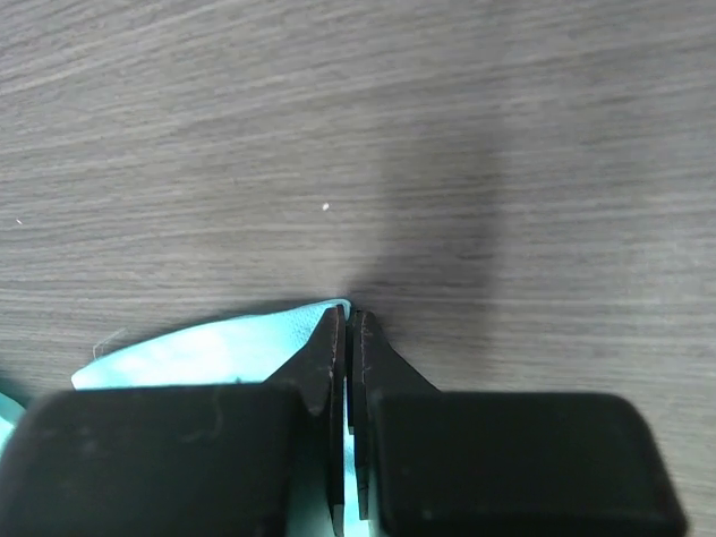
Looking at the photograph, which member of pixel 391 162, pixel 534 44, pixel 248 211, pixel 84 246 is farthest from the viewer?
pixel 84 246

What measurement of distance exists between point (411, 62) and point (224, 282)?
101 mm

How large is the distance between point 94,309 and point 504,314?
0.577 feet

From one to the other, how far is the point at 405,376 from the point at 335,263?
0.069 meters

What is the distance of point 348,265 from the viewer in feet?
0.484

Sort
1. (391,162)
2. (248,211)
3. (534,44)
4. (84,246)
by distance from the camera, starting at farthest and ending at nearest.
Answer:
(84,246) → (248,211) → (391,162) → (534,44)

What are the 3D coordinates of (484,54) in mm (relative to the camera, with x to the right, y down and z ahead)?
(33, -56, 115)

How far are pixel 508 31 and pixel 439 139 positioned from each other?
0.104 ft

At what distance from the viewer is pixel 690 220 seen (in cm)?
11.0

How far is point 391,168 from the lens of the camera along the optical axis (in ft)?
0.436

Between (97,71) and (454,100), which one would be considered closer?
(454,100)

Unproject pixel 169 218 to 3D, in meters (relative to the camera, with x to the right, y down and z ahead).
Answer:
(-0.072, -0.019, 0.169)

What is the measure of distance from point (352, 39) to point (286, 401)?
0.116 meters

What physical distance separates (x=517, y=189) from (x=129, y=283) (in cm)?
15.7

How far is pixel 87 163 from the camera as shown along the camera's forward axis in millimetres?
175

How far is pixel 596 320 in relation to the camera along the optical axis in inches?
4.91

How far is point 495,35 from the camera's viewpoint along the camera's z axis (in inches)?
4.45

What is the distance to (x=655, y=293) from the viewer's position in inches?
4.63

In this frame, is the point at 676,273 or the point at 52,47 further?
the point at 52,47

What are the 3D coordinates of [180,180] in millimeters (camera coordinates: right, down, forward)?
(-65, -32, 162)

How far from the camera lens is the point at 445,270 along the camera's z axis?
136 millimetres

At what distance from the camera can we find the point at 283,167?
0.145 metres

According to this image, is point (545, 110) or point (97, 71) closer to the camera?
point (545, 110)
